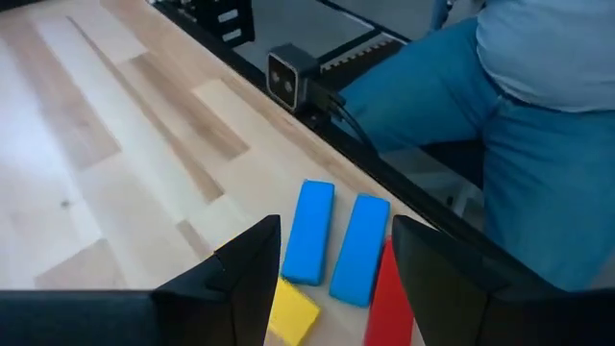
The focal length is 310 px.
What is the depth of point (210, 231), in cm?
22.7
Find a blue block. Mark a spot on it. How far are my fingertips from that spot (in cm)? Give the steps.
Where the fingertips would meet: at (339, 230), depth ≈ 11.0 cm
Blue block: at (351, 287), depth ≈ 18.7 cm
Forward = object depth - fingertip depth = 18.7 - 11.0 = 7.7 cm
Right of the fingertips ≈ 1.4 cm
Down from the fingertips ≈ 4.8 cm
Distance = sqrt(forward^2 + right^2 + down^2) = sqrt(7.7^2 + 1.4^2 + 4.8^2) = 9.2 cm
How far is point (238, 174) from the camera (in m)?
0.259
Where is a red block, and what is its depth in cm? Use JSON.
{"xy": [391, 316], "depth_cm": 17.6}
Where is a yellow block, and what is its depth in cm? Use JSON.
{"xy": [295, 311], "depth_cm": 17.8}
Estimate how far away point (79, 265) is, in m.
0.210
